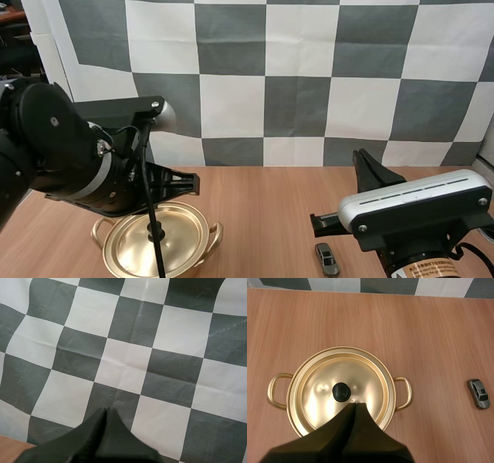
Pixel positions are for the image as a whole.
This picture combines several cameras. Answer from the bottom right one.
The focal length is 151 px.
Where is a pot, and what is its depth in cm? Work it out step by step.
Position in the image: (293, 400)
Endpoints: (267, 395), (410, 385)
Size in the image = sqrt((410 - 267)^2 + (395 - 385)^2) = 143 px
Actual size ≈ 20.7 cm
Depth = focal length * actual size / size in the image = 151 * 20.7 / 143 = 21.9 cm
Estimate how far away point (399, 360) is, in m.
0.350
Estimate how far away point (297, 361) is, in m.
0.323
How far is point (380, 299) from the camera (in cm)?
40.9
